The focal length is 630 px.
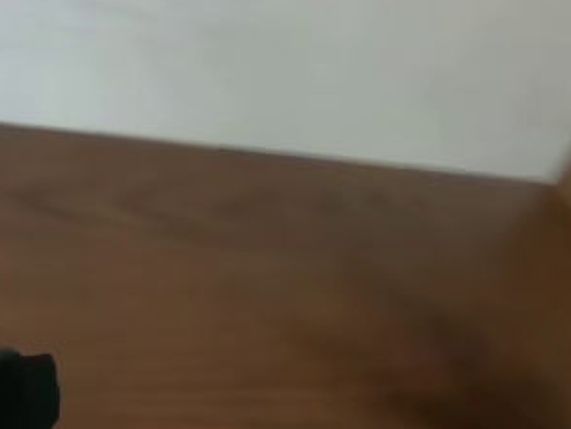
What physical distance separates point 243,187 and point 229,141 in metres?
0.071

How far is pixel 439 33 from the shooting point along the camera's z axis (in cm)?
75.2

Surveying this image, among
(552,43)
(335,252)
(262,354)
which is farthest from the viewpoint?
(552,43)

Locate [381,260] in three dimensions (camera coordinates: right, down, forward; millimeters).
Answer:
(111, 52, 713)

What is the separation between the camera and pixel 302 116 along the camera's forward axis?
2.502ft

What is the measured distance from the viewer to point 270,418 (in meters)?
0.496

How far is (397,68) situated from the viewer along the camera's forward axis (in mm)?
767

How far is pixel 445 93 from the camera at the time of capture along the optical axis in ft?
2.729

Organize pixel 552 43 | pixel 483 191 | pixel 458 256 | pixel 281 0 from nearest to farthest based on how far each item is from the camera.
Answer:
pixel 281 0
pixel 458 256
pixel 552 43
pixel 483 191

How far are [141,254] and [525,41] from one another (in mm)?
591

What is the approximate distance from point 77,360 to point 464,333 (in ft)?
1.312

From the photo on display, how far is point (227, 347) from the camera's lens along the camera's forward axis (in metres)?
0.530

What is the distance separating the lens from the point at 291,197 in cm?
73.5

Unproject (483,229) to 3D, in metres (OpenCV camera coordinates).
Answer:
(0.284, 0.022, 0.876)

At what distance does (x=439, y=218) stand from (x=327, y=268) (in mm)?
251

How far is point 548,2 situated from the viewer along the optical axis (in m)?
0.787

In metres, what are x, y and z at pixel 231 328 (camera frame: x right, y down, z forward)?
(-0.044, 0.095, 0.548)

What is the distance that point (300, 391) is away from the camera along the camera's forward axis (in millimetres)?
527

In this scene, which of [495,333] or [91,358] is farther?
[495,333]

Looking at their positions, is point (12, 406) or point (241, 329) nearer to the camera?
point (12, 406)

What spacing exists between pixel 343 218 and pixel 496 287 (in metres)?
0.218

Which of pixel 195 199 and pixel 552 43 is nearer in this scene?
pixel 195 199

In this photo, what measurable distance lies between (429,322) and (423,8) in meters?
0.363
